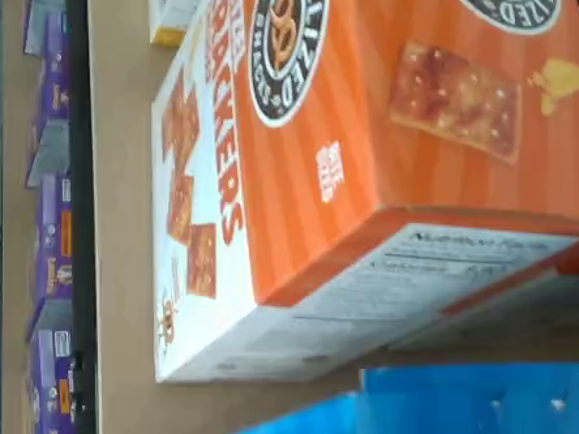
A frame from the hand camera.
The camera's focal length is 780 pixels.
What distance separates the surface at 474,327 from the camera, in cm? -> It's about 36.6 cm away.
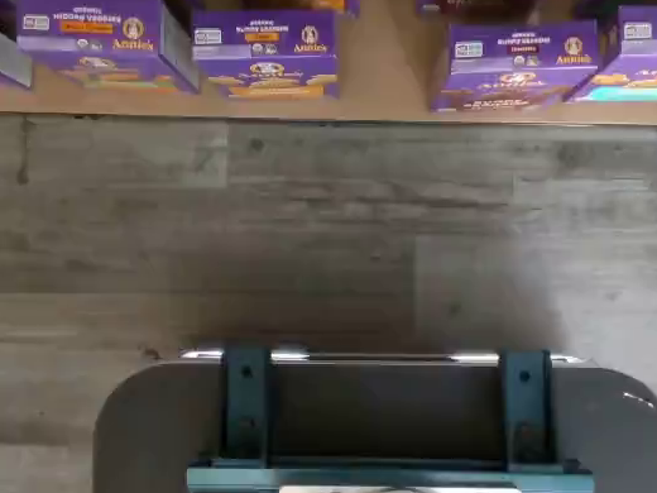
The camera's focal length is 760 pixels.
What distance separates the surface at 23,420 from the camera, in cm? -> It's about 101.4 cm away.
